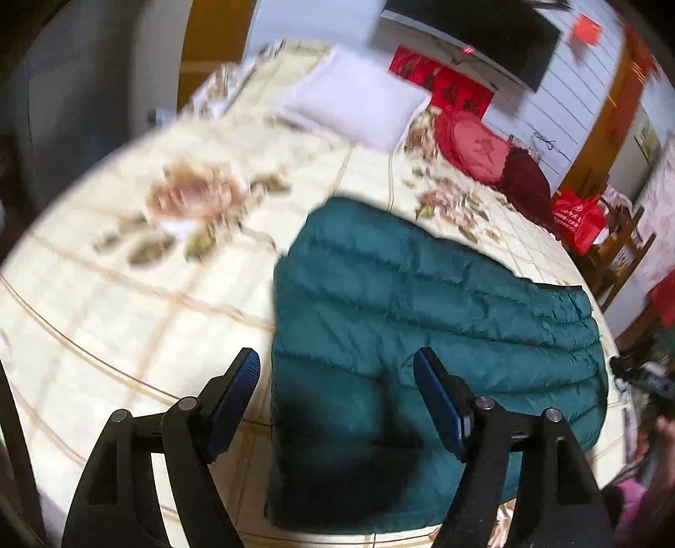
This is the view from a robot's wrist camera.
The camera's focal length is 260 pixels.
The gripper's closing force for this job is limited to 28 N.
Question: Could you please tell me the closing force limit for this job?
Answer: The closing force is limited to 28 N.

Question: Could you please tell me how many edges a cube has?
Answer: A cube has twelve edges.

Question: Compute the norm of the vector from the point at <374, 107> to the teal quilted jacket seen at <421, 304>. Round it. Tell me briefly.
Answer: Roughly 72 centimetres in a straight line.

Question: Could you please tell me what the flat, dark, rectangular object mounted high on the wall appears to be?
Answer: A wall-mounted television

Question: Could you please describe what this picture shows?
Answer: A two-jawed black gripper is held over a bed with a floral cover, on which a teal quilted item is spread out, with pillows or cushions further back.

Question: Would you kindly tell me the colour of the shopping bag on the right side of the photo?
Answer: The shopping bag is red.

